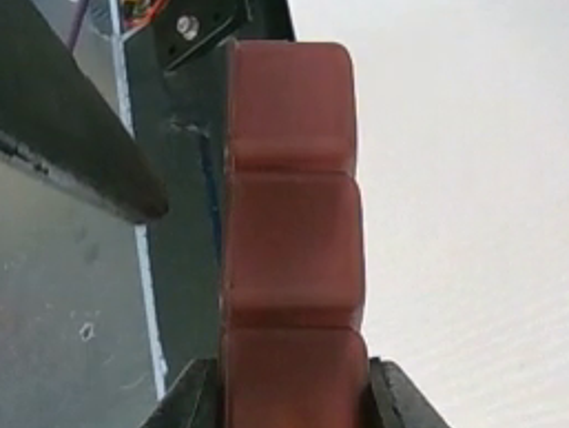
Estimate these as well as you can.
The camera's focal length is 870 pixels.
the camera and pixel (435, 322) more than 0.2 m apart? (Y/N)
Y

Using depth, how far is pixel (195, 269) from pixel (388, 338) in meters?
0.139 m

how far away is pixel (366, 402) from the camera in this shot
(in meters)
0.128 m

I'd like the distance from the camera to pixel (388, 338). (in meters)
0.399 m

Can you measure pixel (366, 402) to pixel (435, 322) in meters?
0.261 m

